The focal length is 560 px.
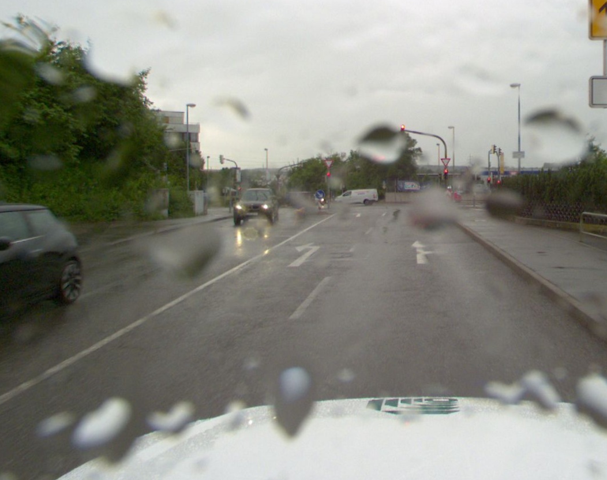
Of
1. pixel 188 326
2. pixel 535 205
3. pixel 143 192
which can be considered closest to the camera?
pixel 188 326

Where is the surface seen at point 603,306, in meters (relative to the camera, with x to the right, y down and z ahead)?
(3.40, 0.76, 5.89)

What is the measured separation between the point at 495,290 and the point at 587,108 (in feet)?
11.1

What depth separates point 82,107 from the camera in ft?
58.1

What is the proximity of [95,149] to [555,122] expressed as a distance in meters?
27.1

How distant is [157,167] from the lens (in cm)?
4004

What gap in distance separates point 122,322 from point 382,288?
11.5 ft

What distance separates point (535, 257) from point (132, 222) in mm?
21821

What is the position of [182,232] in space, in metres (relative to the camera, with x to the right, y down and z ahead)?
(-4.25, -0.35, 22.16)

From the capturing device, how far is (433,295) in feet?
25.2

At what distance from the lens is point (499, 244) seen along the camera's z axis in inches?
492

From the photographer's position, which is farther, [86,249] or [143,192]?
[143,192]

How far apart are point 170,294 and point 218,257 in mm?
4724

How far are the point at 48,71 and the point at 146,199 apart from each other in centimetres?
1254

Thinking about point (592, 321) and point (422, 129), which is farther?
point (422, 129)

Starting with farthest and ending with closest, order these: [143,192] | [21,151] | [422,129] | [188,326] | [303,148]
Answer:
[422,129] > [303,148] > [143,192] > [21,151] > [188,326]

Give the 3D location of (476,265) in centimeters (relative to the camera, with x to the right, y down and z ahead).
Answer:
(330, 49, 1019)

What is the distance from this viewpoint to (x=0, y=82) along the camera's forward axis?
51.7 ft

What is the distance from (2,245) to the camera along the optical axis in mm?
7181

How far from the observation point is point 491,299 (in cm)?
727

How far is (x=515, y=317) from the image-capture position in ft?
20.1

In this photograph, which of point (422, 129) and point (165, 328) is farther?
point (422, 129)

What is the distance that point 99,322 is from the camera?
7339 millimetres
